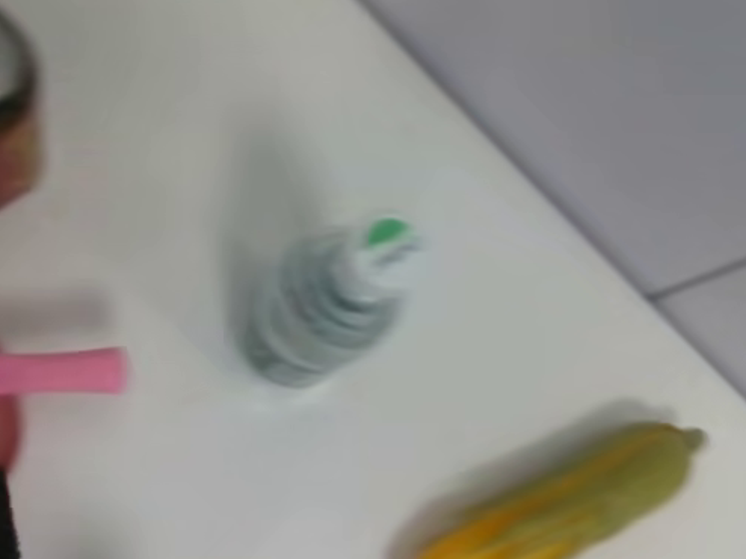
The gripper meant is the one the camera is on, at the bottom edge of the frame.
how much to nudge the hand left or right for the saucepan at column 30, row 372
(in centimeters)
12.9 cm to the left
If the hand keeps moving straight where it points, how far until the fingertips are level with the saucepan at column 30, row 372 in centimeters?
23.0 cm
